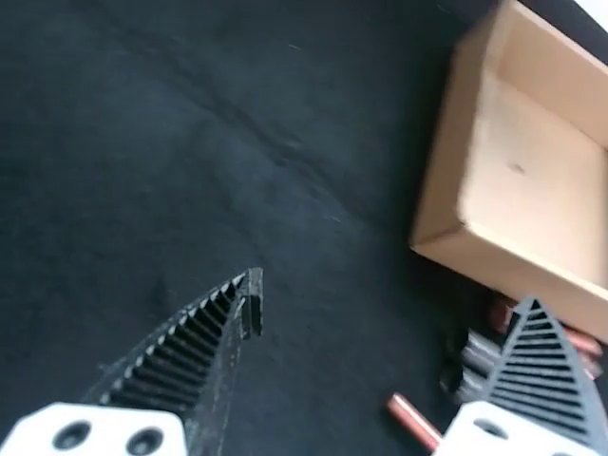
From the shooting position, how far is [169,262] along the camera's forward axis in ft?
0.766

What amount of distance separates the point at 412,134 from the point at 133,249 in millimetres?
219

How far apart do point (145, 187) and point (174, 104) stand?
6.3cm

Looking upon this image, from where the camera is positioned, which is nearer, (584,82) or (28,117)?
(28,117)

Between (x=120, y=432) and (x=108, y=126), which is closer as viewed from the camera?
(x=120, y=432)

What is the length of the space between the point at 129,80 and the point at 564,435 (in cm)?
28.6

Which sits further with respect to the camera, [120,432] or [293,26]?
[293,26]

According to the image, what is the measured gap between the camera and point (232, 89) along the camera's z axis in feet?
0.953

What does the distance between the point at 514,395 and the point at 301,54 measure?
0.955 ft

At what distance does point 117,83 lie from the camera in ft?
0.892

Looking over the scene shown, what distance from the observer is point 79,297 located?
0.212 meters

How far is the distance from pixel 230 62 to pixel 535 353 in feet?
0.878

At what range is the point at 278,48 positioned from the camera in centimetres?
31.8

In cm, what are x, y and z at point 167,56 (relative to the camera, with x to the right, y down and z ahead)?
(-9.2, -11.2, 28.6)

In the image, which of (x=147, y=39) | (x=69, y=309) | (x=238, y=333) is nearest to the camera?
(x=238, y=333)

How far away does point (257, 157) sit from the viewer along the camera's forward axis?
27.9cm

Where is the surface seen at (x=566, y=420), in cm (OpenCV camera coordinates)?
(4.8, 3.6, 7.8)

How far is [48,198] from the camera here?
0.228 metres

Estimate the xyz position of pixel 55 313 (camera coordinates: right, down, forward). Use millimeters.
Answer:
(-120, 42, 206)

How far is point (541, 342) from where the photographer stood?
9.9 cm

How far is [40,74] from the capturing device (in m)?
0.258

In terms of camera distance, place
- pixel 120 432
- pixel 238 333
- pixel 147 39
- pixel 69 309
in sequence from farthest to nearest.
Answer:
pixel 147 39
pixel 69 309
pixel 238 333
pixel 120 432

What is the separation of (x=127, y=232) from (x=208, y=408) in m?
0.165
